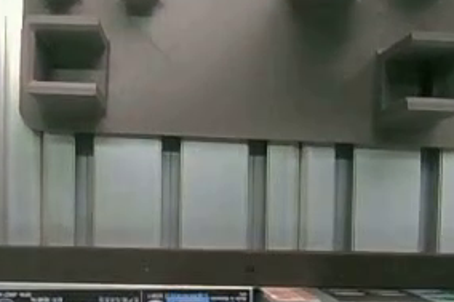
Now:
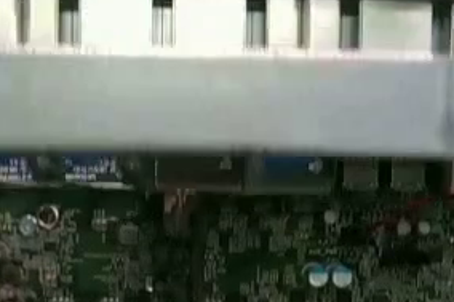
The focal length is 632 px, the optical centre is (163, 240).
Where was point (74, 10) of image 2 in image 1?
[89, 155]
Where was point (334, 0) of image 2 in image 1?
[330, 149]
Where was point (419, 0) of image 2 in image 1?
[409, 150]
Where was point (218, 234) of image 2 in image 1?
out of view
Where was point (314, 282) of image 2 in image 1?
out of view
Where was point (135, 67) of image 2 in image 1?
out of view
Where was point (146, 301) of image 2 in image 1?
out of view
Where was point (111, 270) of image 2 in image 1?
out of view
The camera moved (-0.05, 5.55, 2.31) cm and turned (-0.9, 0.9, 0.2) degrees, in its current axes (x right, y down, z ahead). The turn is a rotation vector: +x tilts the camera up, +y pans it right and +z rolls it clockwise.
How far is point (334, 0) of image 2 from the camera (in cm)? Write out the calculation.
Same point in image 1: (330, 149)
Lens distortion: small
With the camera's turn undone = (330, 149) rotated by (0.9, -0.9, -0.2) degrees = (319, 139)
Disparity in y = 139 - 0 = 139 px
Pixels from centre = 139 - 240 = -101 px
Depth = (focal length * move down - pixels from centre * move ahead) / disparity = (632 * 5.55 - (-101) * 2.31) / 139 = (3507.6 - (-233.31)) / 139 = 3740.91 / 139 = 26.9 cm
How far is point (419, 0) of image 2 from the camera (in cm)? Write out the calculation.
Same point in image 1: (409, 150)
Lens distortion: small
With the camera's turn undone = (409, 150) rotated by (0.9, -0.9, -0.2) degrees = (398, 140)
Disparity in y = 140 - 0 = 140 px
Pixels from centre = 140 - 240 = -100 px
Depth = (focal length * move down - pixels from centre * move ahead) / disparity = (632 * 5.55 - (-100) * 2.31) / 140 = (3507.6 - (-231)) / 140 = 3738.6 / 140 = 26.7 cm
